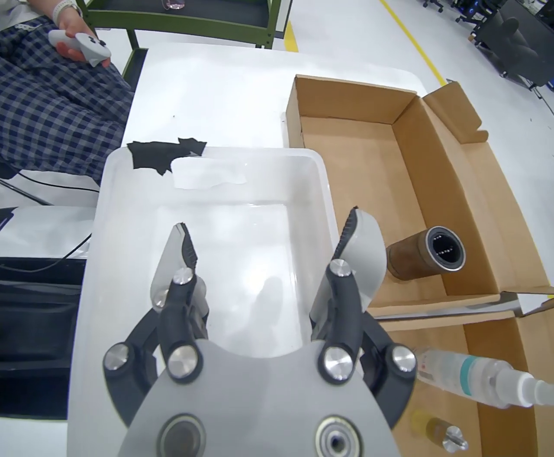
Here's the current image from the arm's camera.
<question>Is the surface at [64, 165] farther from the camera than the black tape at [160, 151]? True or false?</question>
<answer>true</answer>
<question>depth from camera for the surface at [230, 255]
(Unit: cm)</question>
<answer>About 25.4 cm from the camera.</answer>
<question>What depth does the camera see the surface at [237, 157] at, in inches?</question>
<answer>Somewhere near 7.8 in.</answer>
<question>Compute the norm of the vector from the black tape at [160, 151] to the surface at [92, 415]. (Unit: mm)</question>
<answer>Looks like 196 mm.</answer>
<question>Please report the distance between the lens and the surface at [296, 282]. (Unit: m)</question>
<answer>Somewhere near 0.252 m.</answer>
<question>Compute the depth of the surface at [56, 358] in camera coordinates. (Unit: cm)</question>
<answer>Approximately 42.0 cm.</answer>
